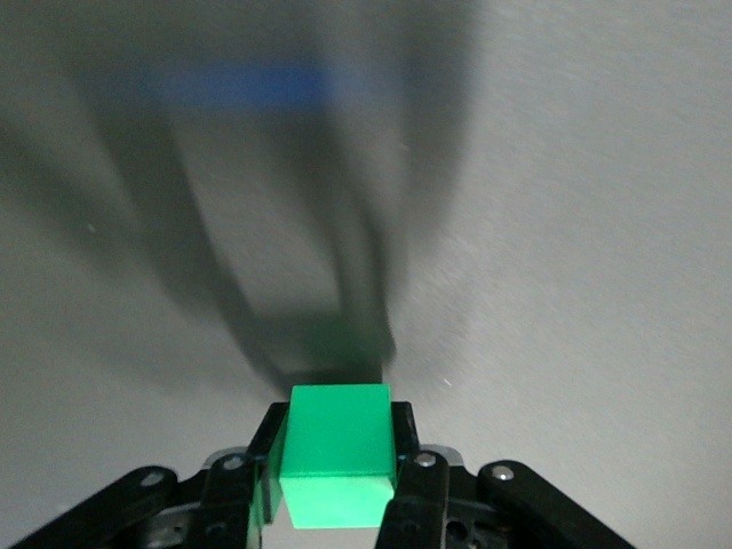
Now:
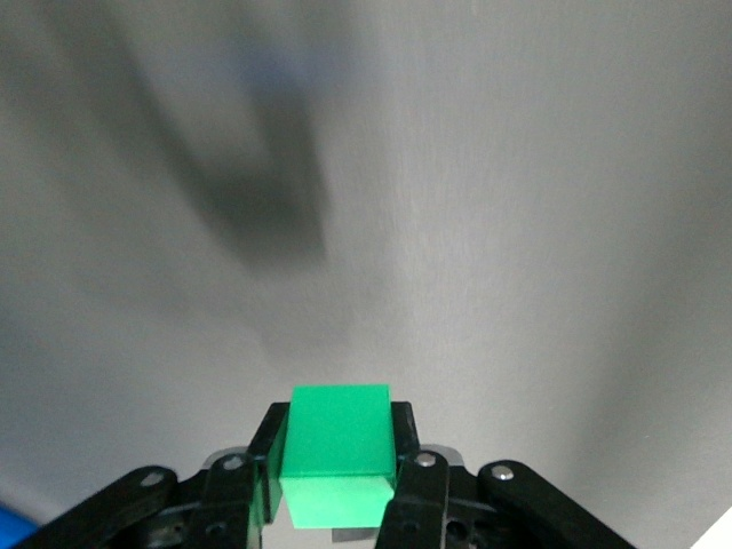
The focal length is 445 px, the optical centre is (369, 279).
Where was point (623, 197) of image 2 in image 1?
out of view
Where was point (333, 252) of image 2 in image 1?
out of view
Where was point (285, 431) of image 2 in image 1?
on the gripper
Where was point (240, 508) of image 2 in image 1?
on the gripper
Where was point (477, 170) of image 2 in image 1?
out of view
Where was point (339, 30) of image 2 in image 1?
out of view
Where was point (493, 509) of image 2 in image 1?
on the gripper
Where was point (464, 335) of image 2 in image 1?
out of view
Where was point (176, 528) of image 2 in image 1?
on the gripper
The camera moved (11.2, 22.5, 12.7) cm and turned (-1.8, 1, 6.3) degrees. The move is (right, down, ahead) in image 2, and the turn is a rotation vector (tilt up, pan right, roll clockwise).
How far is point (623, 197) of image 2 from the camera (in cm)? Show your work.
Match in image 1: out of view, so can't triangulate
Depth by eye ≈ 19.5 cm
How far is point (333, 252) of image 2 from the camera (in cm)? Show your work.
Match in image 1: out of view, so can't triangulate
Depth by eye ≈ 19.7 cm
